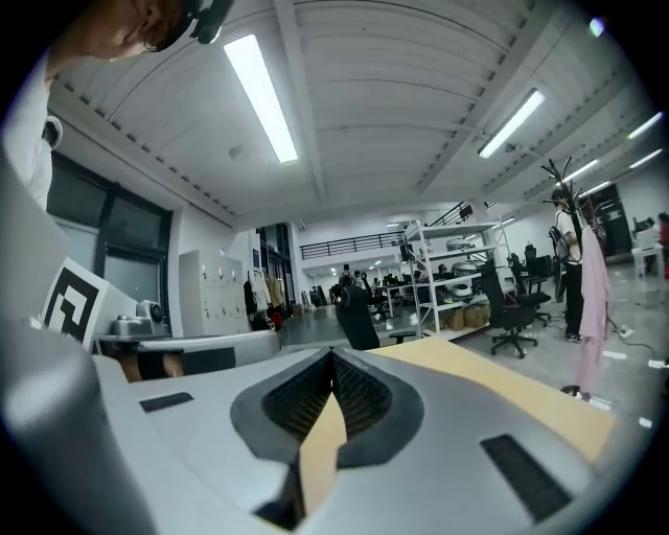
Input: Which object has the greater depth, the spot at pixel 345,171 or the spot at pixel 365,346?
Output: The spot at pixel 345,171.
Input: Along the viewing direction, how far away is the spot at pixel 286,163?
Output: 1.8 m.
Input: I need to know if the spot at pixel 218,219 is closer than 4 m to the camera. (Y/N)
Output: Y.
